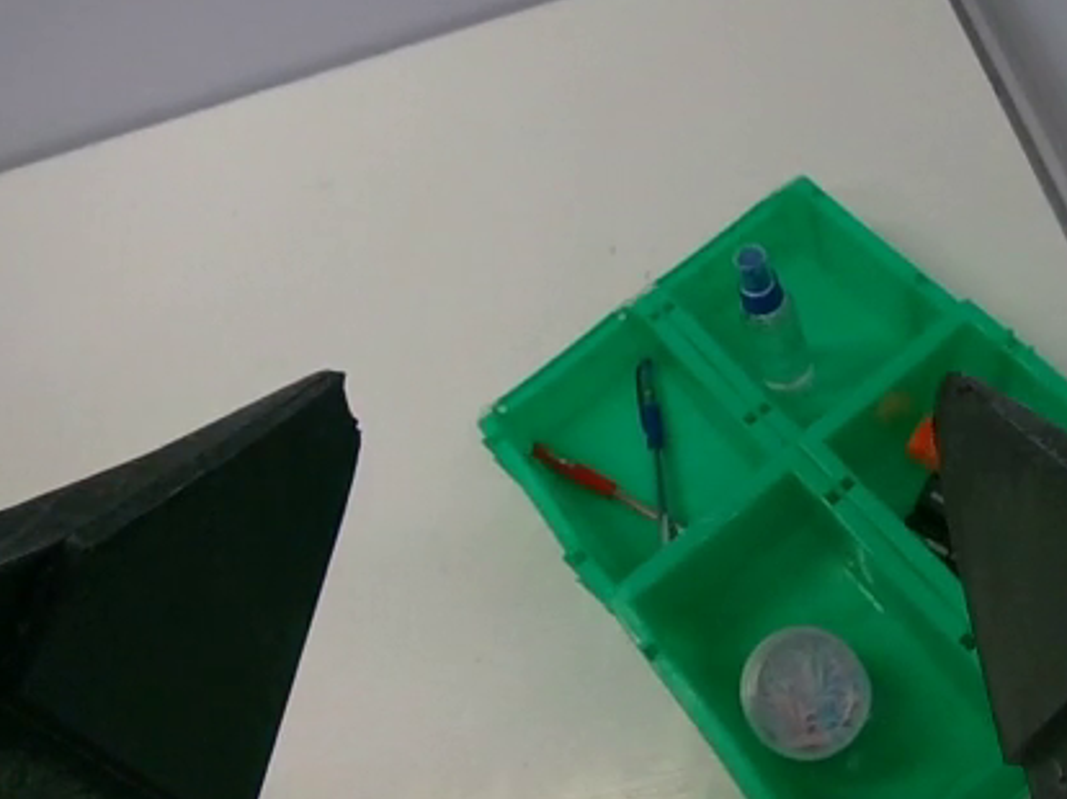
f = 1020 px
Question: Would you say the round greyish tub or the blue pen near (653, 439) is farther from the camera?
Answer: It's the blue pen.

Question: Does a 4.9 in opening suffice to grasp the round greyish tub across its width? Yes or no?
Answer: Yes.

Question: What is the direct line distance between the red pen near (588, 480) and the blue-capped bottle near (769, 315)? In inches, please. No need to be exact.
Answer: 6 in or so.

